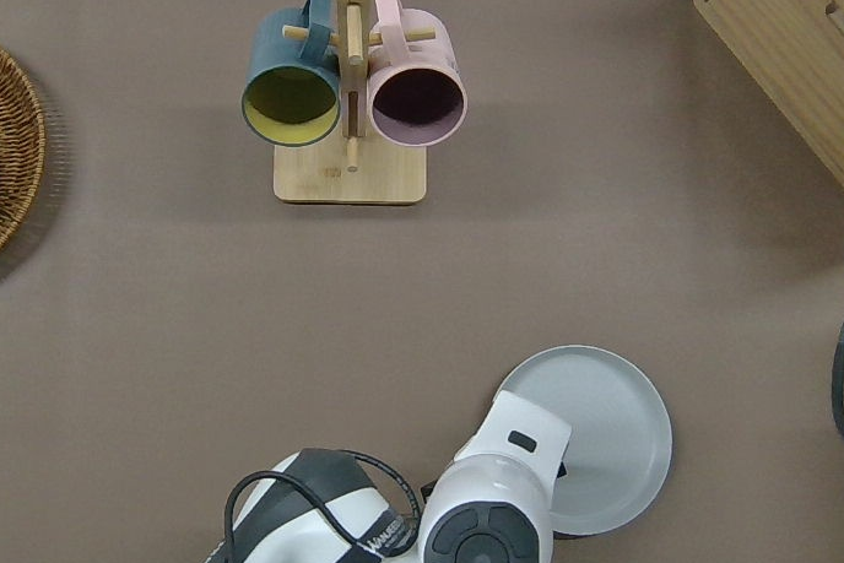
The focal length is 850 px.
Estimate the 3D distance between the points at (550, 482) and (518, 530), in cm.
13.7
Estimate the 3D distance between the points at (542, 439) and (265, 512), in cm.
22.3
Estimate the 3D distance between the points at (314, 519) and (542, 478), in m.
0.185
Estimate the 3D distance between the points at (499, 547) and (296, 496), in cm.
13.6
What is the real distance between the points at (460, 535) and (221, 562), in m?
0.143
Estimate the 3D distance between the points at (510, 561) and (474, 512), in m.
0.035
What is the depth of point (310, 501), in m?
0.553
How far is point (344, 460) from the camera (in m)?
0.583
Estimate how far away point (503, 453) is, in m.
0.639
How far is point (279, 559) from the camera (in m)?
0.532
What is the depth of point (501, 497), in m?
0.515
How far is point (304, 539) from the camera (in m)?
0.543
